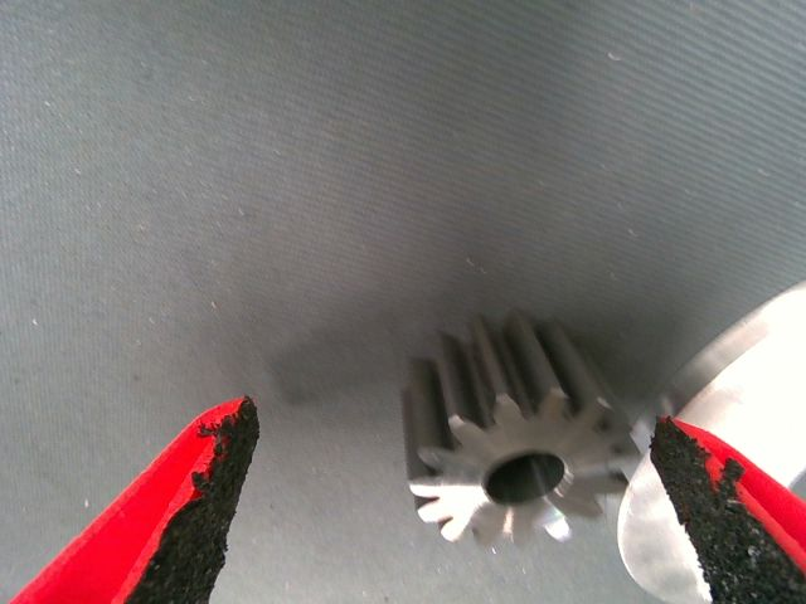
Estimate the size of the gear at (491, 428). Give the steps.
Actual size ≈ 3.8 cm
Edge pixels: (405, 434), (630, 420)
Size in the image = sqrt((630 - 405)^2 + (434 - 420)^2) = 225 px
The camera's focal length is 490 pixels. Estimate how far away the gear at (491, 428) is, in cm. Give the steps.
Depth = focal length * actual size / size in the image = 490 * 3.8 / 225 = 8.3 cm
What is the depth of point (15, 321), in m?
0.09
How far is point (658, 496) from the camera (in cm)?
12.0
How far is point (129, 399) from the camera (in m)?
0.10
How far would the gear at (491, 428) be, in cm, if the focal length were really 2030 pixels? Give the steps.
Depth = focal length * actual size / size in the image = 2030 * 3.8 / 225 = 34.3 cm
